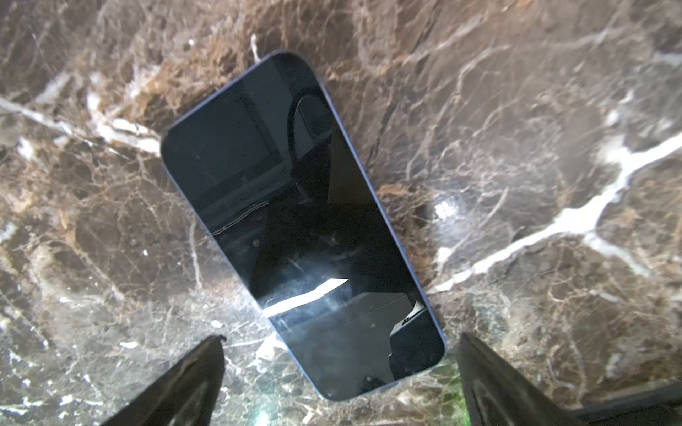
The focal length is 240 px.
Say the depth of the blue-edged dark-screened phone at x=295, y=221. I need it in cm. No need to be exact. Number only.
10
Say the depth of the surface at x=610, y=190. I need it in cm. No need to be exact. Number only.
10
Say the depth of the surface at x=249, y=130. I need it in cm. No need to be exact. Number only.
9
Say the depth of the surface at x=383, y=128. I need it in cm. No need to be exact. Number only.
9
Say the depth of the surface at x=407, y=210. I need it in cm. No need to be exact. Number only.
10
